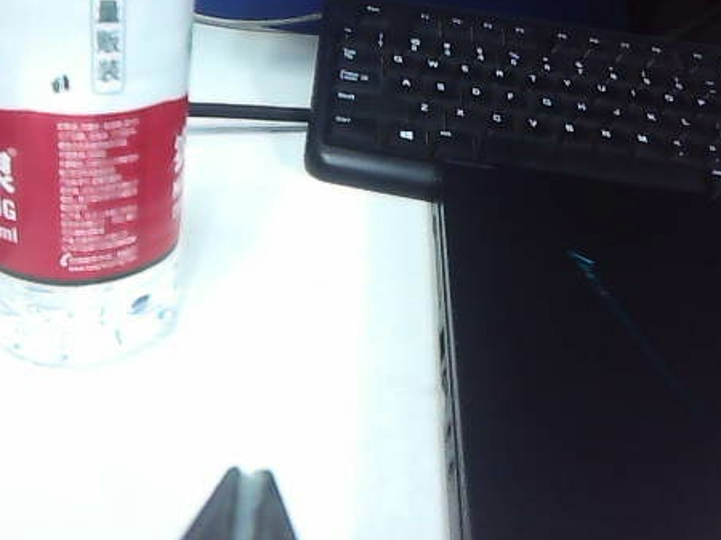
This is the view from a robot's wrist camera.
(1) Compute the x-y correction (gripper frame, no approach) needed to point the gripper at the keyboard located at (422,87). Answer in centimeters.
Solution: 6.1 centimeters to the right, 6.3 centimeters down
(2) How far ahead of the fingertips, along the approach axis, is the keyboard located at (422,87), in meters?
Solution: 0.300 meters
